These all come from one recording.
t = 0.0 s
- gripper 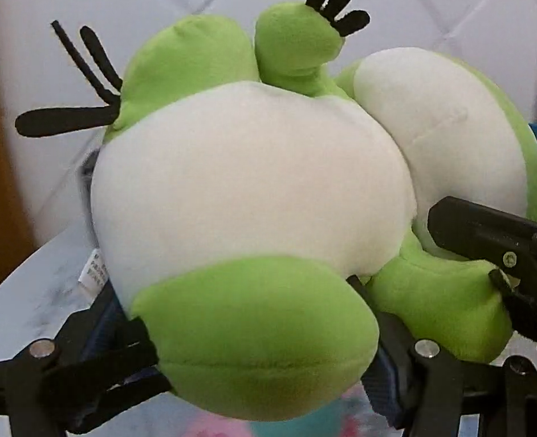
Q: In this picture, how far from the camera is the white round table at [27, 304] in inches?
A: about 18.6 inches
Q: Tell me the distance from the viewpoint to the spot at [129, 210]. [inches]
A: about 3.2 inches
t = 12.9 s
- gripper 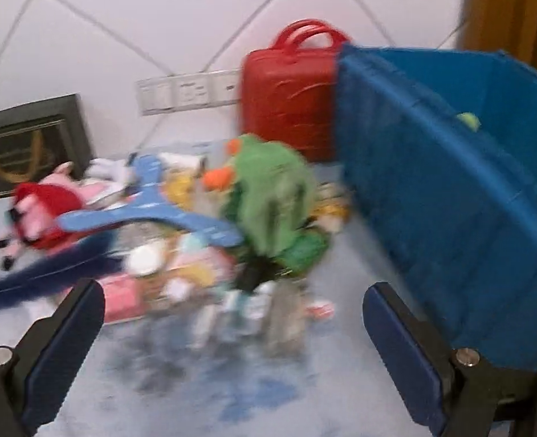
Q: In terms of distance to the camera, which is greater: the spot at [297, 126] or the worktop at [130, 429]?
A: the spot at [297, 126]
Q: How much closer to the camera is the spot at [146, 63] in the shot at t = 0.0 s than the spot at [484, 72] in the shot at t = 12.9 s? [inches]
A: 18.3 inches
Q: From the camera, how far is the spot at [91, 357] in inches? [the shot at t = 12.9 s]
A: about 15.8 inches
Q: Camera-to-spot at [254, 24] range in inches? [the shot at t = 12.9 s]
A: about 24.7 inches
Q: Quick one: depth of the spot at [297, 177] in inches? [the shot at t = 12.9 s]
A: about 21.5 inches
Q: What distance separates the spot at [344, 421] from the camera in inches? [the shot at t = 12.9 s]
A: about 14.2 inches
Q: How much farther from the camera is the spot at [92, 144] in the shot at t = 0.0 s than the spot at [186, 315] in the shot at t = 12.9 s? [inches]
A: 6.9 inches
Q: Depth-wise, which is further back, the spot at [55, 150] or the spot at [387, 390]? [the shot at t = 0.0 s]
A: the spot at [55, 150]
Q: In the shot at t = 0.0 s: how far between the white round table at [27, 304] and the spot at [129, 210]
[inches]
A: about 21.8 inches
